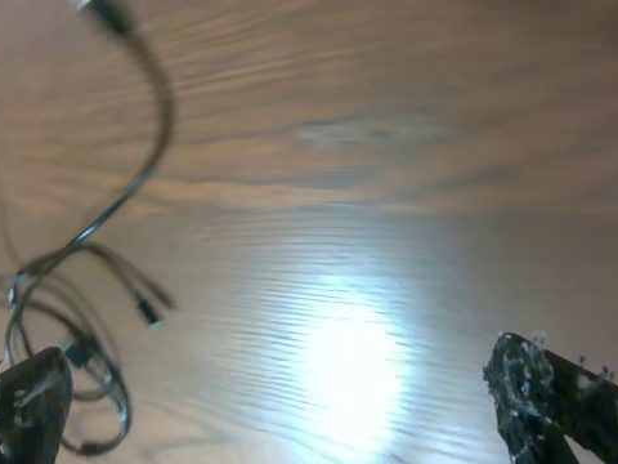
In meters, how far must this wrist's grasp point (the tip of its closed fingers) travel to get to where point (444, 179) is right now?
0.164

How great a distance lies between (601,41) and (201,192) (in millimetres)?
224

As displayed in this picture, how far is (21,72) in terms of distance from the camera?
0.316 m

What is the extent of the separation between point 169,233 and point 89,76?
0.428 feet

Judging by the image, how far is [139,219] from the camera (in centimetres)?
30.6

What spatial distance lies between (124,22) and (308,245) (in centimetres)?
19.5

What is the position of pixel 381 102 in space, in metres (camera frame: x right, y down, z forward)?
(0.038, -0.069, 0.225)

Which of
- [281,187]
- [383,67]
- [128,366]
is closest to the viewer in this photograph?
[383,67]

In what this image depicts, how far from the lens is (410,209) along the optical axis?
233 mm

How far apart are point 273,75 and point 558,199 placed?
0.161 metres

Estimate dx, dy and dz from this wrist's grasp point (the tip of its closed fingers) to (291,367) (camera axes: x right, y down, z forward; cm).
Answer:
(-0.3, 5.9, 19.3)

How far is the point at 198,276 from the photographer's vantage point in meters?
0.298

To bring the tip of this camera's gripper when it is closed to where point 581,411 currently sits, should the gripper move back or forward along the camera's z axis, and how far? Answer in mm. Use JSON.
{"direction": "back", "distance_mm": 23}

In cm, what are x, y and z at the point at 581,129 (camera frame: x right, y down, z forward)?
(12.2, -4.6, 19.9)

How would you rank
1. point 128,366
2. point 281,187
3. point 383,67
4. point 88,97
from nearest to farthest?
point 383,67 → point 281,187 → point 88,97 → point 128,366

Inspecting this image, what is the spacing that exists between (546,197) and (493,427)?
0.433ft

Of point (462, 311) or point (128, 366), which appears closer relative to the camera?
point (462, 311)

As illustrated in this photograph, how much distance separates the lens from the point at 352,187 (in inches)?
9.52

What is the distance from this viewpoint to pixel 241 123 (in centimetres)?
25.7

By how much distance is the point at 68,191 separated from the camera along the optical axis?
32.8 cm

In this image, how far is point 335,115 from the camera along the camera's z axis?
9.27 inches

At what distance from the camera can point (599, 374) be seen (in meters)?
0.220

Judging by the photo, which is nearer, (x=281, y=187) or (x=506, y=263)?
(x=506, y=263)

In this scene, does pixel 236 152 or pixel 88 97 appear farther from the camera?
pixel 88 97

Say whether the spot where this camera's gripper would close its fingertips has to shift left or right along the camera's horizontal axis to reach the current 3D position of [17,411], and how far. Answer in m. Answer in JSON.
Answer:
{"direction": "left", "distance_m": 0.044}

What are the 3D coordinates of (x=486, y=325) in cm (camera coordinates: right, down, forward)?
(9.4, 5.0, 23.4)

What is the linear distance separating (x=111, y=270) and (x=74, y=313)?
0.244 feet
